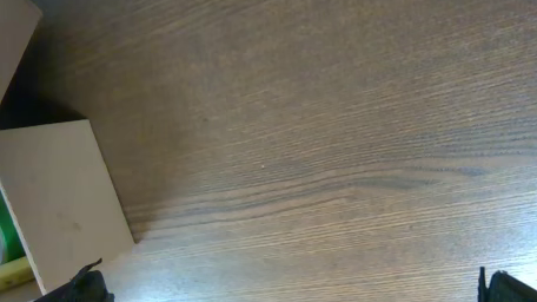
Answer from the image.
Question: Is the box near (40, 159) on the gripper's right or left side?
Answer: Left

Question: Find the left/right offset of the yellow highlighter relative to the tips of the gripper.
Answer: Left 27.1 centimetres

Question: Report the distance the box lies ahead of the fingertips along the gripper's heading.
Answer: Approximately 20.7 centimetres

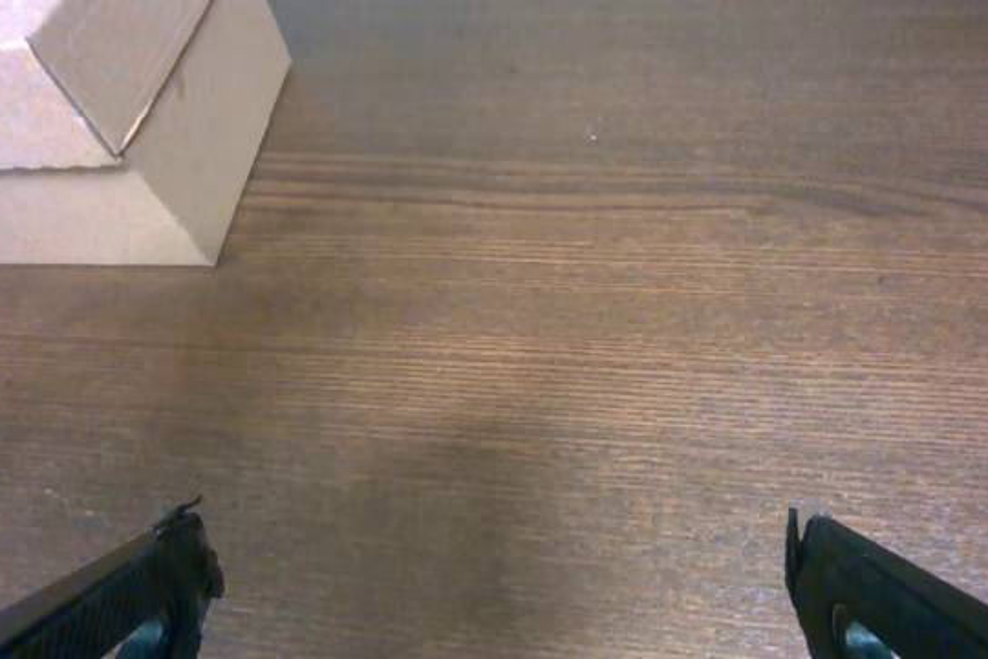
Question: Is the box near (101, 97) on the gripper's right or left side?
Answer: Left

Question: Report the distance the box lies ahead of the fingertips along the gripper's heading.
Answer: Approximately 11.9 centimetres

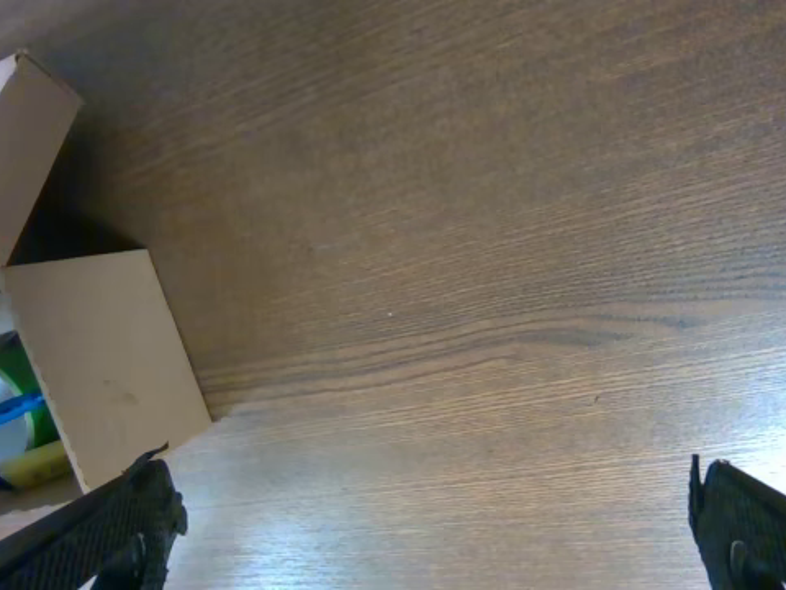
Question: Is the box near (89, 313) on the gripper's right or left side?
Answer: Left

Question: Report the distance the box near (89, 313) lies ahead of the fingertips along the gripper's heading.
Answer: Approximately 20.7 centimetres

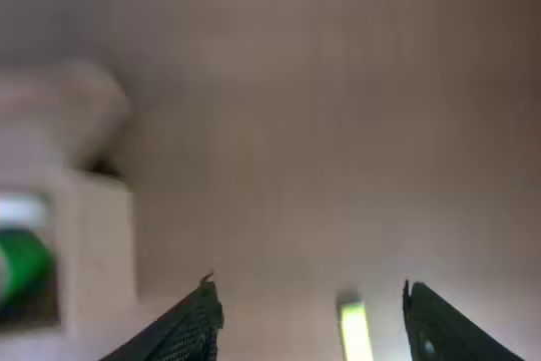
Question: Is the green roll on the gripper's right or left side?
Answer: Left

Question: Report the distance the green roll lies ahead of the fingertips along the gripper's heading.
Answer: Approximately 18.7 centimetres

